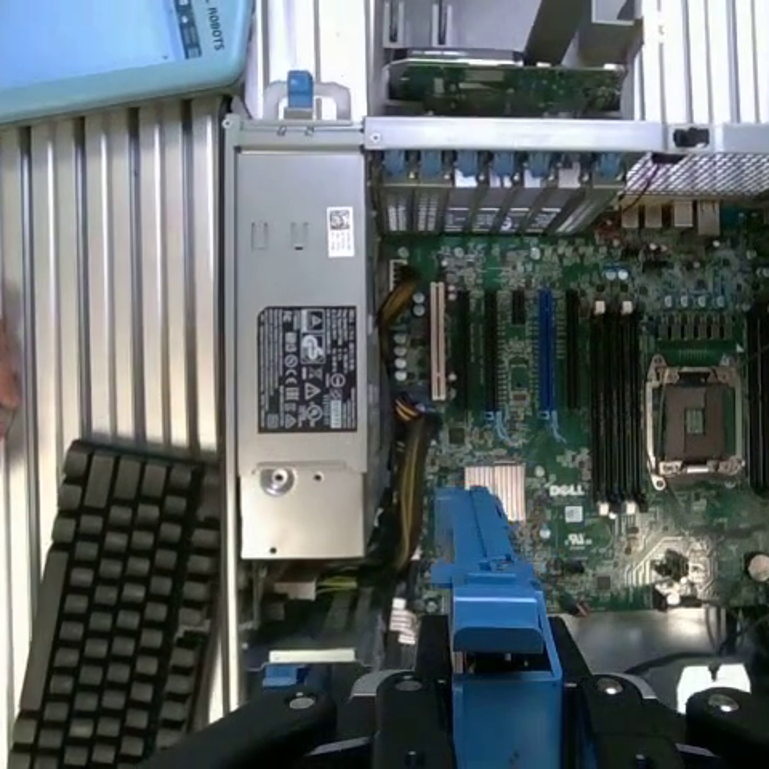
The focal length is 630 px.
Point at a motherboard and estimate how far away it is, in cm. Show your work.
Location: (609, 375)
Opposite edges: (595, 231), (611, 609)
Apparent size = sqrt((611 - 595)^2 + (609 - 231)^2) = 378 px
Physical size: about 28.9 cm
Depth = focal length * physical size / apparent size = 630 * 28.9 / 378 = 48.2 cm
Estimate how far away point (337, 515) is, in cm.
32.3
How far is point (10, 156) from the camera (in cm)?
47.9
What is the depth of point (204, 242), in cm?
48.4
